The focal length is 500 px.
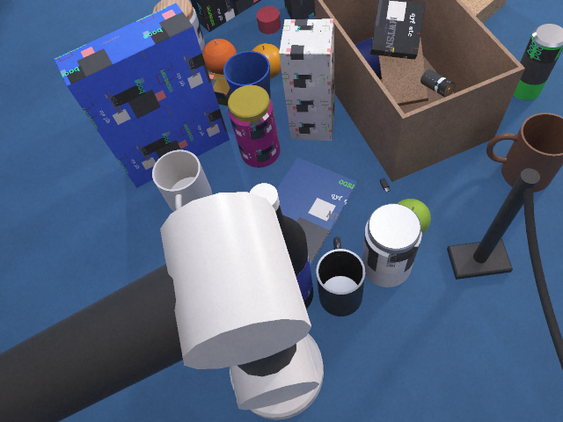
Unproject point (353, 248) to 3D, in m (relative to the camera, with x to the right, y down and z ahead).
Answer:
(0.115, 0.060, 0.805)

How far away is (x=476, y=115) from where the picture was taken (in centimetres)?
78.4

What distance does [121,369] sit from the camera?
0.391 metres

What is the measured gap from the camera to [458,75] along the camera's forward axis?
89.0cm

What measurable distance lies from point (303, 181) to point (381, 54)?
0.246m

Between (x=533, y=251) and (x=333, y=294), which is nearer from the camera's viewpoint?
(x=533, y=251)

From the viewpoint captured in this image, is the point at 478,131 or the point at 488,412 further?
the point at 478,131

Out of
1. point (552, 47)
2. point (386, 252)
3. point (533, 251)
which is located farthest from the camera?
point (552, 47)

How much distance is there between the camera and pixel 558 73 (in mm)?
930

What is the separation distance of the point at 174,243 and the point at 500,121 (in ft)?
2.156

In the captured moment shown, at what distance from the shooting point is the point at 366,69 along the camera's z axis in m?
0.763

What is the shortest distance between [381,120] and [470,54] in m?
0.201

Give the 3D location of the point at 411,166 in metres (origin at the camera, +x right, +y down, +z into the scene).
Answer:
(0.217, -0.074, 0.838)

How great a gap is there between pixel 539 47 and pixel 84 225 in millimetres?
818

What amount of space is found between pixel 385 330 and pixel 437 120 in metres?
0.322

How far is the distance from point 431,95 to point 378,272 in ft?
1.301

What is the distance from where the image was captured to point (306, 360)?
1.917ft

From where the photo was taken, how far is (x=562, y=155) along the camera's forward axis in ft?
2.388

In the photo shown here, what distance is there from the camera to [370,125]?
84.3 cm

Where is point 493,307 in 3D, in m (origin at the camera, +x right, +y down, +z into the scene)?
(0.313, 0.142, 0.737)

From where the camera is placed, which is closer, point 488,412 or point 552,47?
point 488,412

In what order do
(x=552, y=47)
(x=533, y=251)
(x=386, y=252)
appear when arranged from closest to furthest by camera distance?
1. (x=533, y=251)
2. (x=386, y=252)
3. (x=552, y=47)

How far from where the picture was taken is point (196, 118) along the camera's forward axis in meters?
0.846
